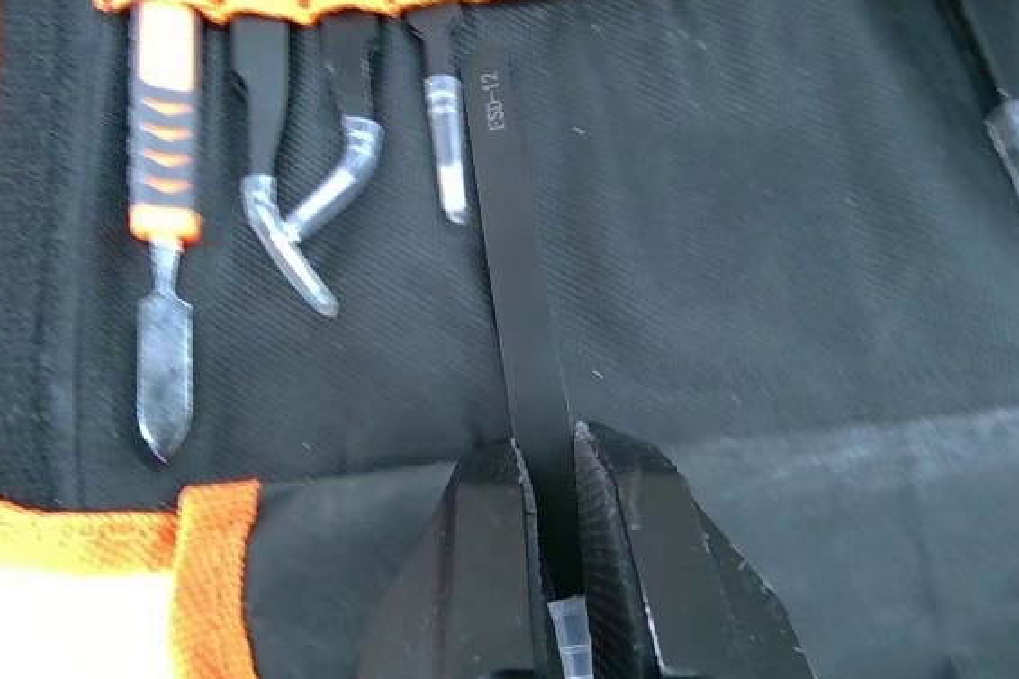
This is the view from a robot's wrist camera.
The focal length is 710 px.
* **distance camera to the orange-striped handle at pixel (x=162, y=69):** 117 mm
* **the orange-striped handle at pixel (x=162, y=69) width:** 10 mm
